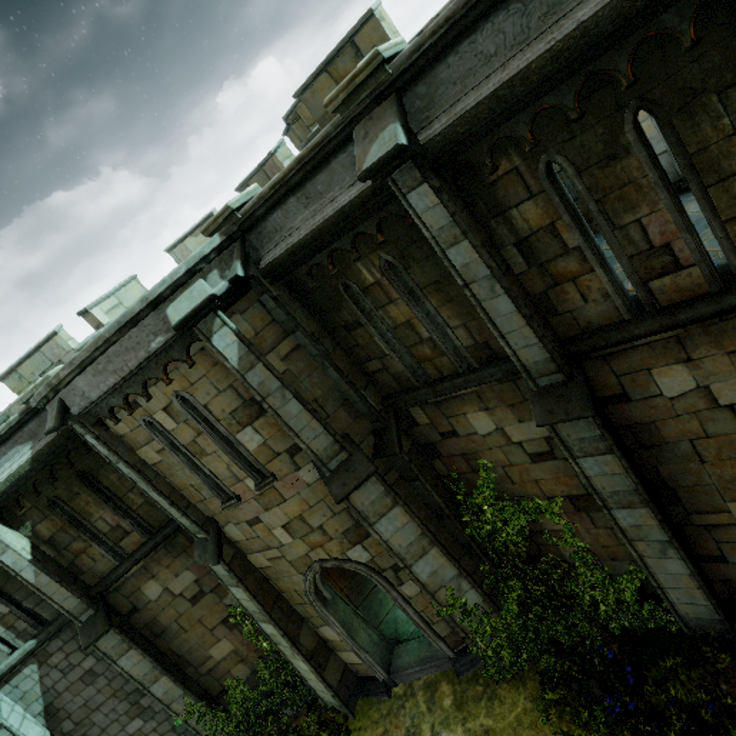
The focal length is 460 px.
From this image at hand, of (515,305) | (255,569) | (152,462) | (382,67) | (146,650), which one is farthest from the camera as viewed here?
(146,650)

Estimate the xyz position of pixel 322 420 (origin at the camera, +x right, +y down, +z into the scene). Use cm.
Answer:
(-89, 97, 874)

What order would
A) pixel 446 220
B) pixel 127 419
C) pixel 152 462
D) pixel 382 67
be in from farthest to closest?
pixel 152 462 > pixel 127 419 > pixel 446 220 > pixel 382 67

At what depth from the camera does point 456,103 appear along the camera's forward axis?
17.1 ft

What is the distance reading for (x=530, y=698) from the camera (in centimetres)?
959

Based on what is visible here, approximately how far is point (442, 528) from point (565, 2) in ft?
29.9

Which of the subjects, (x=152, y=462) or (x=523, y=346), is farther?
(x=152, y=462)

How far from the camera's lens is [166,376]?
324 inches

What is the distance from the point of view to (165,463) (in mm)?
9553

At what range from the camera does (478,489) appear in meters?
9.61

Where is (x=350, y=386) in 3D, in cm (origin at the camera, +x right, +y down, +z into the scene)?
(-35, 33, 888)

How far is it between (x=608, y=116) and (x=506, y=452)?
578 cm

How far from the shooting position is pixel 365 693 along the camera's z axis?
38.9 feet

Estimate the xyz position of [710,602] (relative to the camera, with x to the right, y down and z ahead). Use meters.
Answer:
(5.56, 3.78, 8.14)

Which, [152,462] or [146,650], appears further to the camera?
[146,650]

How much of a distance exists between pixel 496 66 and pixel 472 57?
30cm

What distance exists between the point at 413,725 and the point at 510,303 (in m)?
9.76

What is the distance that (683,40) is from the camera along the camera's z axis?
4.31 metres

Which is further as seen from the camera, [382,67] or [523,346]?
[523,346]

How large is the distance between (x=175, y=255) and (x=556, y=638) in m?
15.5

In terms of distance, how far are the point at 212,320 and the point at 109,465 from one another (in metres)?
6.00

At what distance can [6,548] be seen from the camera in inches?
422

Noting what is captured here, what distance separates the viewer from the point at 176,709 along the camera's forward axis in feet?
40.9
